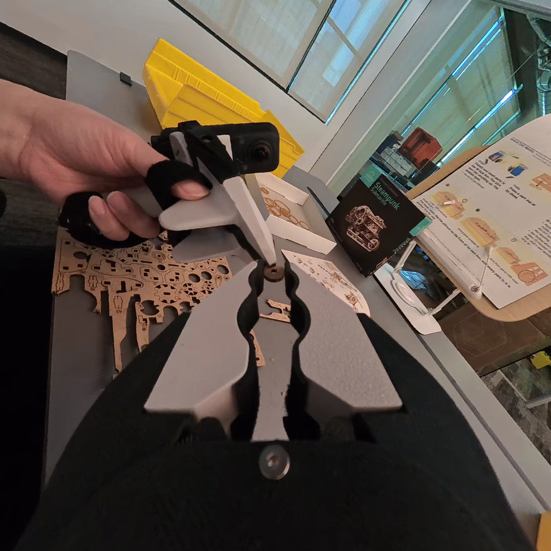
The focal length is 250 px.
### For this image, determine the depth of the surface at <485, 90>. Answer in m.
4.056

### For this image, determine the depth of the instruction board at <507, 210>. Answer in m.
0.488

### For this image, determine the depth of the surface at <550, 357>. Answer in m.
4.330

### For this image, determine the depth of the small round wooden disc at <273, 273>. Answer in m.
0.151

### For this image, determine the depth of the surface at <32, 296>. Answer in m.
0.273

